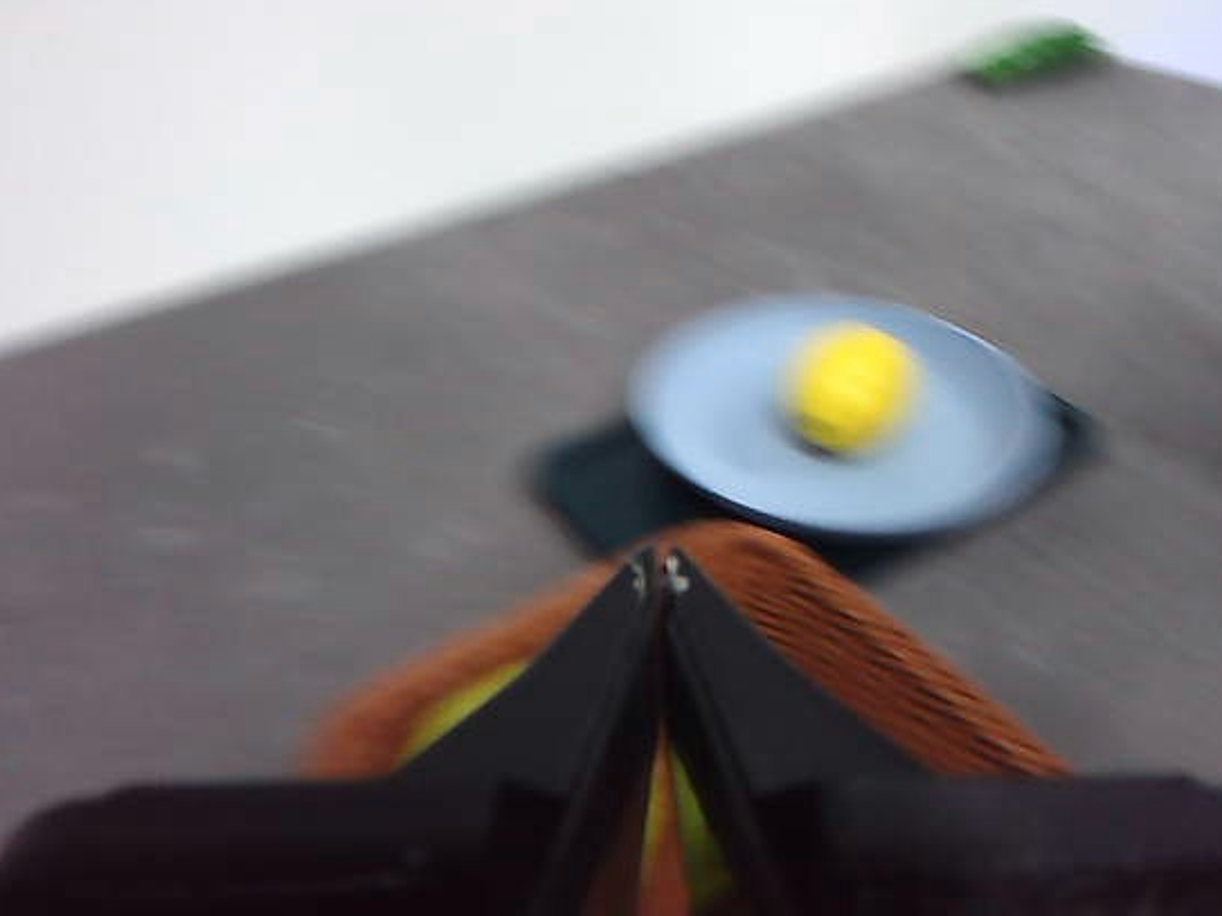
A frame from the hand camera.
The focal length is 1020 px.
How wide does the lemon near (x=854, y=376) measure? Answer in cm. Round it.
Just about 6 centimeters.

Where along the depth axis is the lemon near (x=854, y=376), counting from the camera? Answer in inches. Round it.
Close to 20 inches.

